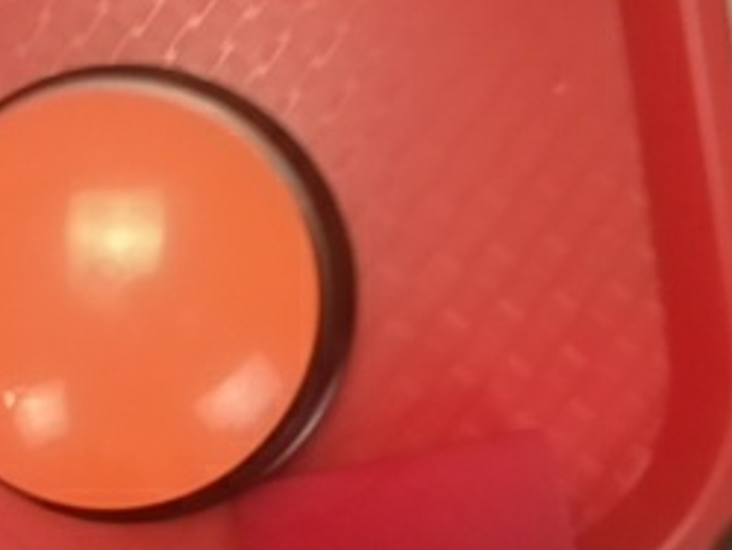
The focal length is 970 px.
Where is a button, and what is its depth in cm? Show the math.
Location: (119, 295)
Opposite edges: (123, 69), (123, 519)
Span in the image = 519 - 69 = 450 px
Real span ~ 7.8 cm
Depth = focal length * real span / span in the image = 970 * 7.8 / 450 = 16.8 cm
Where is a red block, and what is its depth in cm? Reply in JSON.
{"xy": [410, 536], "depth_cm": 18.9}
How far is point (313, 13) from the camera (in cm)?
20.3
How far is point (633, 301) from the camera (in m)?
0.211
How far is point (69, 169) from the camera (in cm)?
16.4
